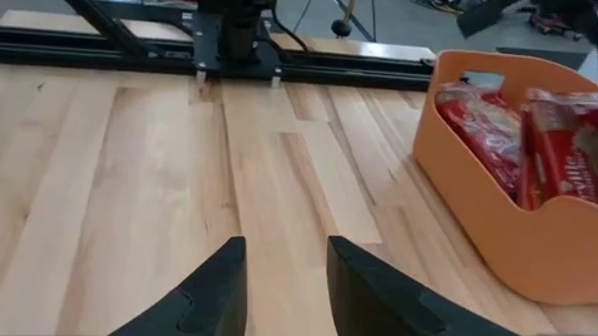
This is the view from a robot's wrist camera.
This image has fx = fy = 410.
Q1. Work out whether, in its camera frame, the gripper shifts up or down to point straight at the orange basket at (569, 252).
A1. down

Q2. What's the left-right separation from the fingertips to the orange basket at (569, 252) (cm)? Leave out the unit. Use signs: + is right.
A2. 22.6

Q3. Identify whether the red popcorn bag at (483, 122) is left or right of the gripper in the image.
A3. right

